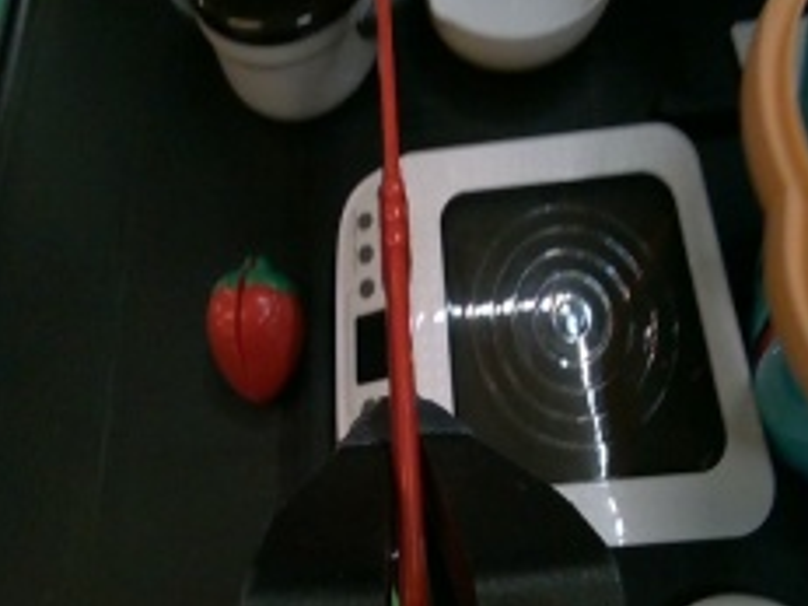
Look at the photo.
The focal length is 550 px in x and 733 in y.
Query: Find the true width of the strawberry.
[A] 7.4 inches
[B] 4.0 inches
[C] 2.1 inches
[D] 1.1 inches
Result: C
